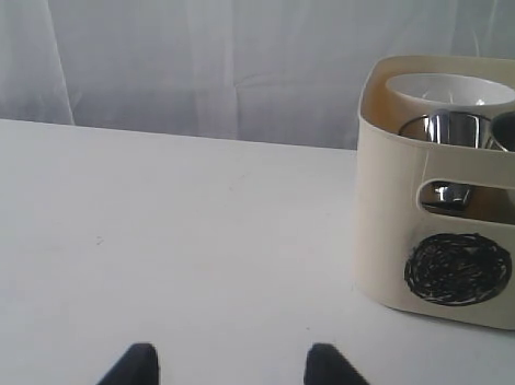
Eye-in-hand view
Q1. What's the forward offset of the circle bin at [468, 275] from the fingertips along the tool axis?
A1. The circle bin at [468, 275] is 274 mm ahead.

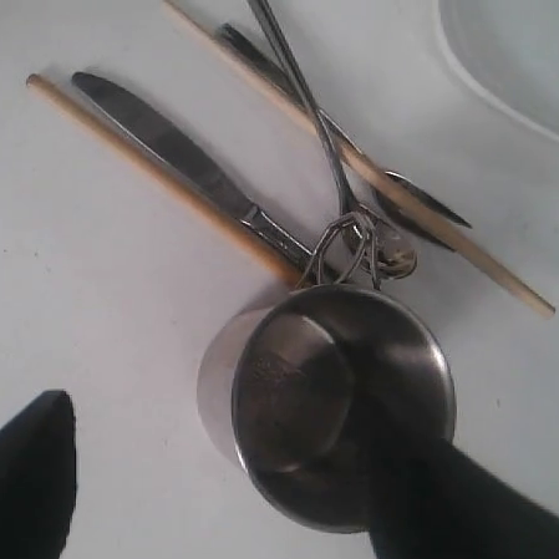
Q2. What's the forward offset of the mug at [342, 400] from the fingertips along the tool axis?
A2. The mug at [342, 400] is 146 mm ahead.

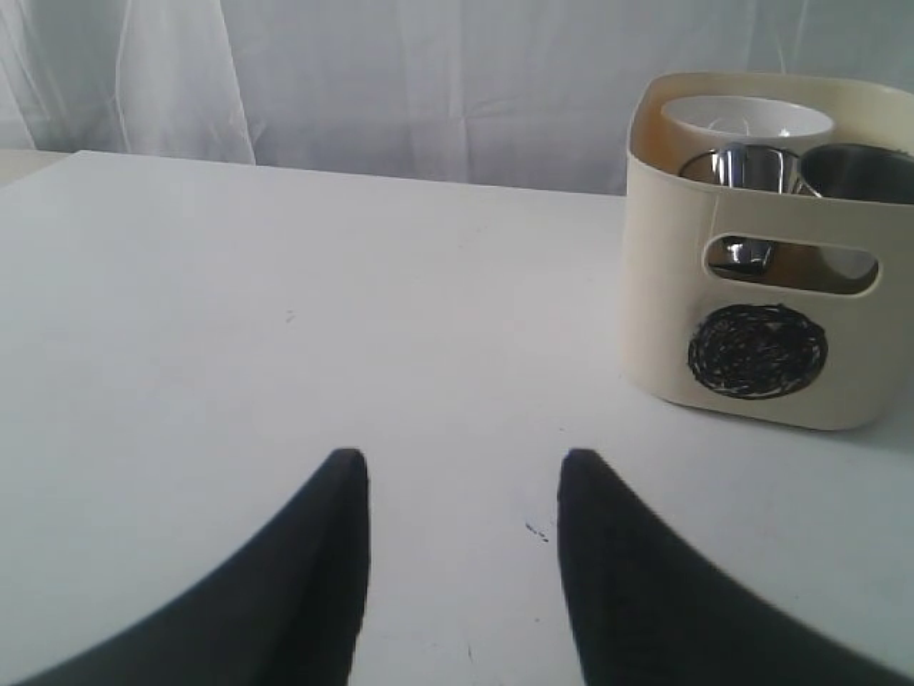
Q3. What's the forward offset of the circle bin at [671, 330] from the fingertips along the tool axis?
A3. The circle bin at [671, 330] is 263 mm ahead.

